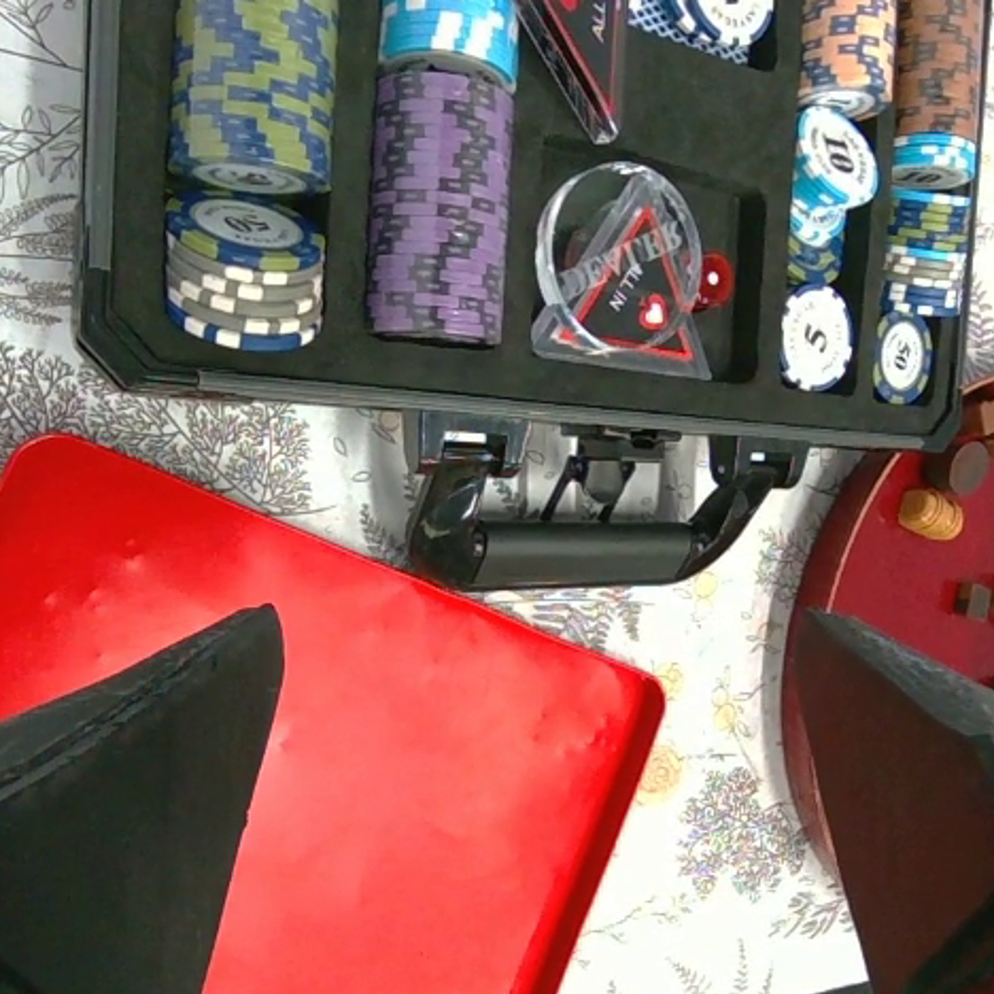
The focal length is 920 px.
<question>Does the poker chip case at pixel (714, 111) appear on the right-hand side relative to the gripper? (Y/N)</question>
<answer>Y.</answer>
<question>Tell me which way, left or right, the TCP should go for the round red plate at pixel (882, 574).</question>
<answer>Right.</answer>
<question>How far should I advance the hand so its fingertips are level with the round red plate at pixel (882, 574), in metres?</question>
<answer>0.182 metres.</answer>
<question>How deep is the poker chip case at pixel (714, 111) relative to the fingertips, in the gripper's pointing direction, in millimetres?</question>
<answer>219 millimetres.</answer>
